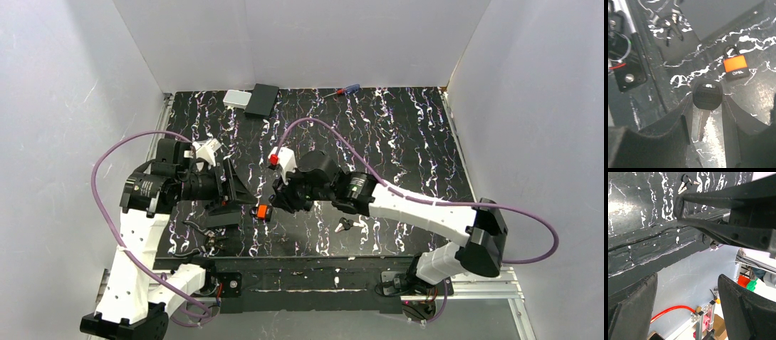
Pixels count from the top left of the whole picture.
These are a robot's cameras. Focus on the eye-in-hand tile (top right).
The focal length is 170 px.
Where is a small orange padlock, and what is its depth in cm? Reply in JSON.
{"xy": [735, 67], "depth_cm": 33.0}
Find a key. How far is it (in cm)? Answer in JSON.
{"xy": [707, 95], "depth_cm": 14.5}
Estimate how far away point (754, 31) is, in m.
0.359
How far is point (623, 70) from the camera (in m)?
0.391
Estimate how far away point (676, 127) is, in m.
0.076
